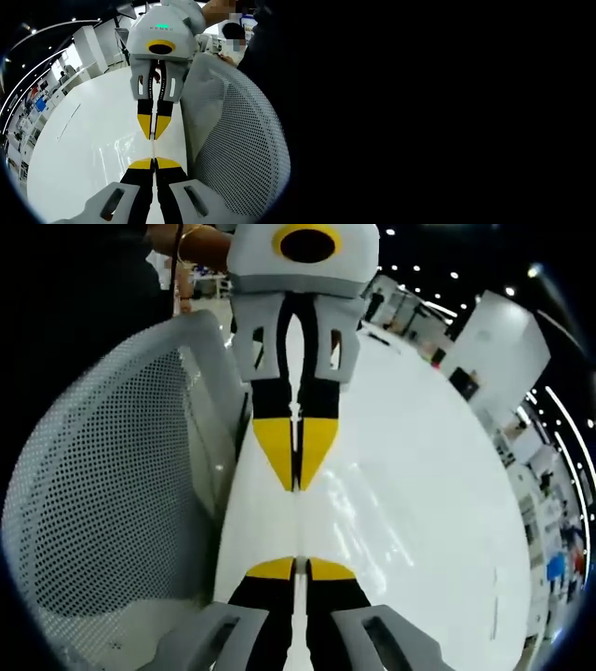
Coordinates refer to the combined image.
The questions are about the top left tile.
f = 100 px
The glossy white worktop at 83,154 lies at roughly 251 mm from the camera.
A string stretched from the glossy white worktop at 83,154 to the surface at 116,80 would measure 507 mm.
The distance between the camera and the surface at 116,80 comes out to 611 mm.
As for the surface at 69,94 and the surface at 185,164, the farther away is the surface at 69,94.
